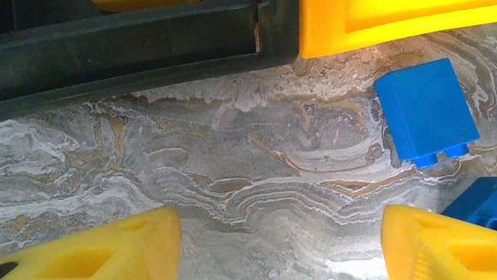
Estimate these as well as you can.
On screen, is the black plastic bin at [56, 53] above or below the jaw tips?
Above
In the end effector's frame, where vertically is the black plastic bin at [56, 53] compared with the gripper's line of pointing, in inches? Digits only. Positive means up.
1.4
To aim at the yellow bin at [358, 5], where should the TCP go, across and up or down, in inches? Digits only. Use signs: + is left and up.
-1.1, 1.8
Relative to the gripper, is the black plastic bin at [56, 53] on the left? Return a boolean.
True
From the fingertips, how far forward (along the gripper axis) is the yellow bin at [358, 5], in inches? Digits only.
2.3
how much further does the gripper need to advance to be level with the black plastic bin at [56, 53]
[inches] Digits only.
1.4
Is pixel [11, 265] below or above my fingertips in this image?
Below
